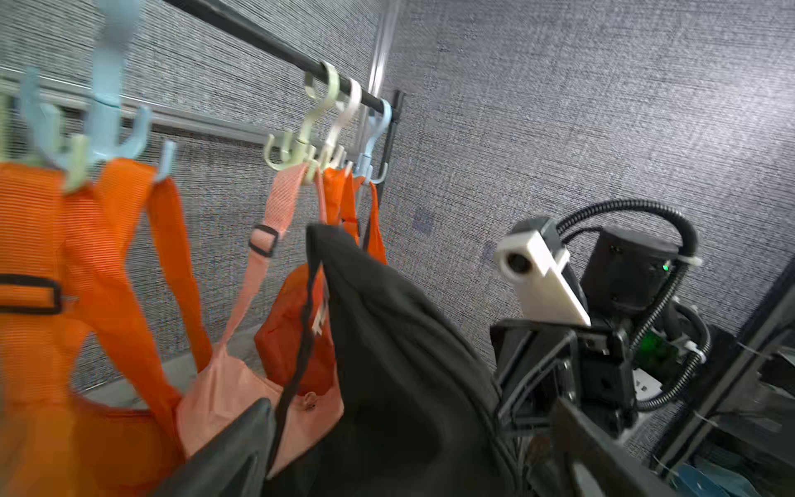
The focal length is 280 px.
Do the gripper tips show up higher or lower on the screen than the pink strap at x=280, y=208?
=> Lower.
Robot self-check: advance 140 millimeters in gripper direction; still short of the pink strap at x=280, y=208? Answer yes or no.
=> Yes.
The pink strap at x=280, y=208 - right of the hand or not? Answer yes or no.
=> No.
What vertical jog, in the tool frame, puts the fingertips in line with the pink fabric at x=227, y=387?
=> Down by 18.9 centimeters.
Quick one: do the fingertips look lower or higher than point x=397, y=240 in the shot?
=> Lower.
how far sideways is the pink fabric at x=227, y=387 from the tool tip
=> Left by 20.9 centimeters.
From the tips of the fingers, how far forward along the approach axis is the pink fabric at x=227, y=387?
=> 16.1 centimeters.
